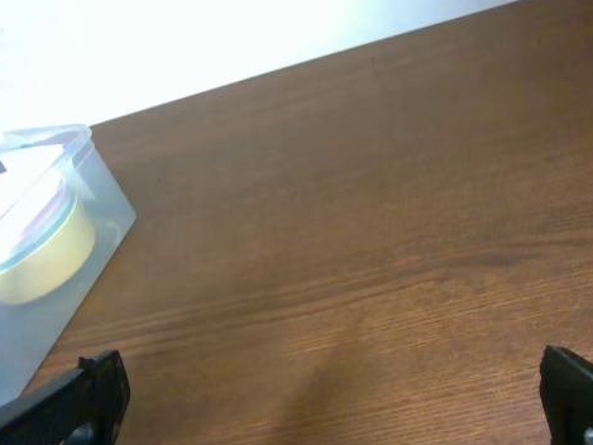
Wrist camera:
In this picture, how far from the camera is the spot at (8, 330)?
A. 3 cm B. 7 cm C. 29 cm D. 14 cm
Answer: C. 29 cm
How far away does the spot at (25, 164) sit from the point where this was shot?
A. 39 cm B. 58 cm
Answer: A. 39 cm
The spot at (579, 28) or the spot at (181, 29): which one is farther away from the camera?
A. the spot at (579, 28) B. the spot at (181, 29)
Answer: B. the spot at (181, 29)
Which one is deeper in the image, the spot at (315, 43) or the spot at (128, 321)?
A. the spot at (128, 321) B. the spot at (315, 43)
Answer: B. the spot at (315, 43)
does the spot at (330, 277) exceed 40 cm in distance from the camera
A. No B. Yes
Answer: A. No
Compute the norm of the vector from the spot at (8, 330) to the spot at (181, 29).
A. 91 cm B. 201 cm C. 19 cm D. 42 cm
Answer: D. 42 cm
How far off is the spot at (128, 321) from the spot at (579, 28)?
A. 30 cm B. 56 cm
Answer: B. 56 cm
